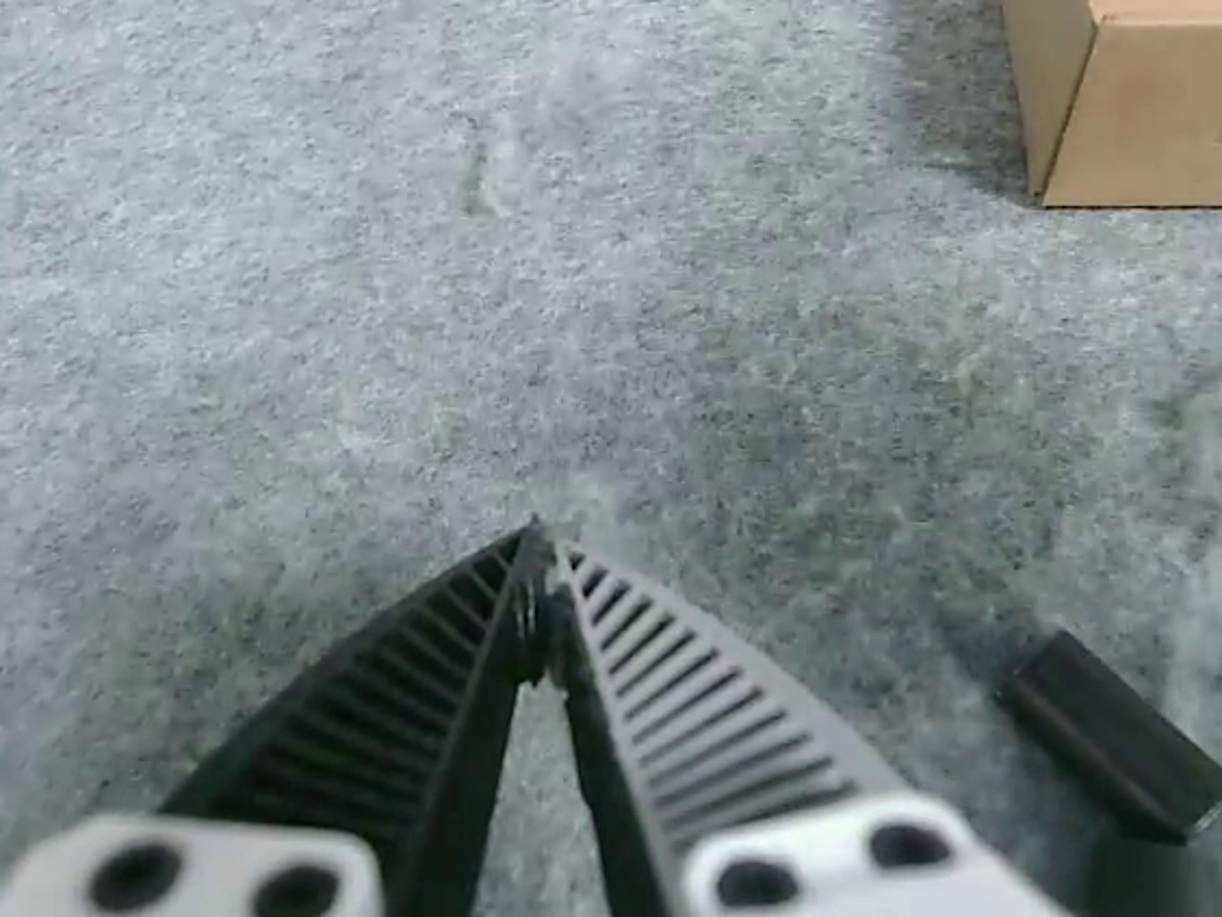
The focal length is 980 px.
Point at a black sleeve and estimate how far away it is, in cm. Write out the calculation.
Pixel: (1116, 733)
Edges: (1079, 778), (1149, 702)
Span in pixels = √((1149 − 1079)² + (778 − 702)²) = 103 px
Actual span ≈ 1.7 cm
Depth = focal length × actual span ÷ span in pixels = 980 × 1.7 ÷ 103 = 16.2 cm
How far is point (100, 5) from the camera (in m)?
0.359
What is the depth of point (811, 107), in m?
0.273
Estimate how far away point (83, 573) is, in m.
0.216
